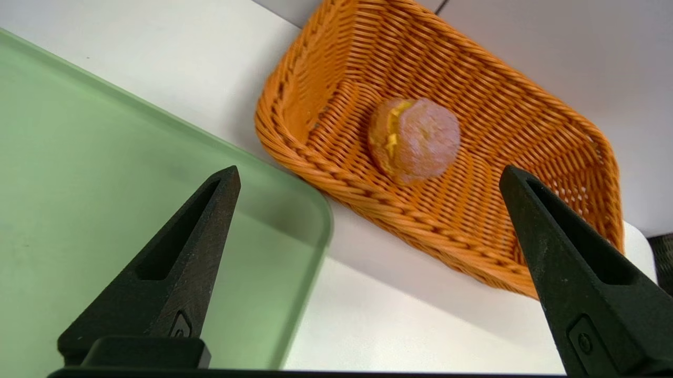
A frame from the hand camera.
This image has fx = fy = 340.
Looking at the bun at (415, 139), how wide is it? [metres]
0.073
